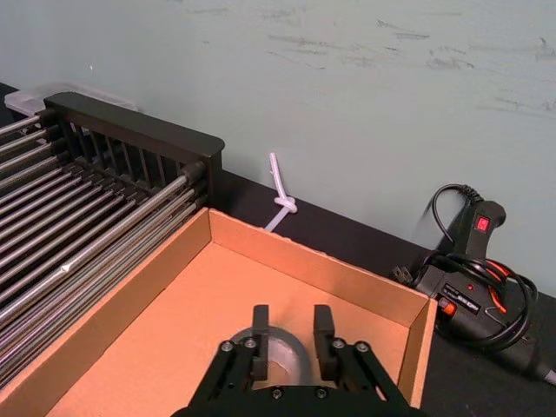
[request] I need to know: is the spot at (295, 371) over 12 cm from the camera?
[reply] yes
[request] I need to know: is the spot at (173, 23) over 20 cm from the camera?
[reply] yes
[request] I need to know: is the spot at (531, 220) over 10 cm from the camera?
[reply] yes
